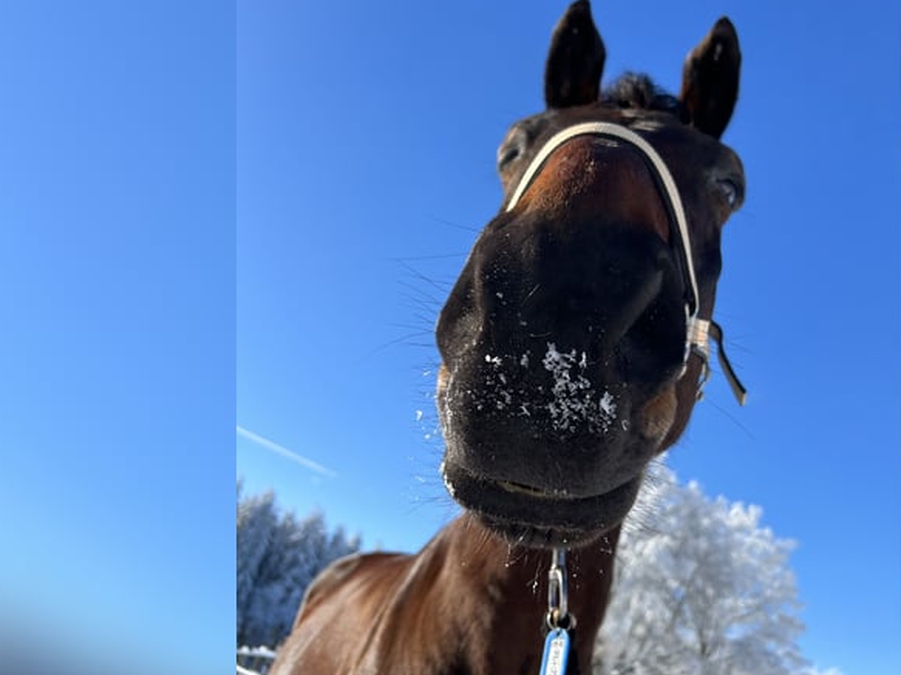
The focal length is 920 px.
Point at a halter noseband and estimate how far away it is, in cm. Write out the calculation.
Pixel: (677, 226)
Edges: (575, 124), (745, 393)
Size in the image = √((745 − 575)² + (393 − 124)²) = 318 px
Real size ≈ 28.3 cm
Distance from the camera = focal length × real size / size in the image = 920 × 28.3 / 318 = 81.9 cm
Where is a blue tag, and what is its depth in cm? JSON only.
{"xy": [554, 664], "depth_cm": 68.5}
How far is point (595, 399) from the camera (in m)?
0.589
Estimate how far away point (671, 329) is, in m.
0.658
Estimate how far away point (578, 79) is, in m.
1.120
